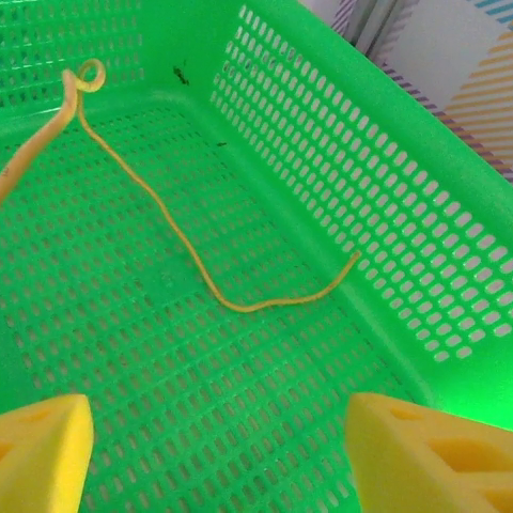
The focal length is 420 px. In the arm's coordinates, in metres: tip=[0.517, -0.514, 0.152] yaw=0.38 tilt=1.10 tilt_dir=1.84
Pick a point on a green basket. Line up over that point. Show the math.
Green basket: pixel (289, 157)
Going straight down, the gripper lands at: (163, 490)
Offset right in the image ≈ 0.063 m
Offset up in the image ≈ 0.186 m
Image right, in the arm's axes = (cos(yaw), sin(yaw)) = (cos(0.38), sin(0.38)) = (0.929, 0.371)
Image up, in the arm's axes = (-sin(yaw), cos(yaw)) = (-0.371, 0.929)
Move = offset right × image right + offset up × image up = 0.063 × (0.929, 0.371) + 0.186 × (-0.371, 0.929) = (-0.010, 0.196) m
New position = tip + move = (0.517, -0.514) + (-0.010, 0.196) = (0.507, -0.318) m
Distance to move = √((-0.010)² + 0.196²) = 0.196 m
Lined up already (within 0.02 m)? 0.196 ≥ 0.02, so no
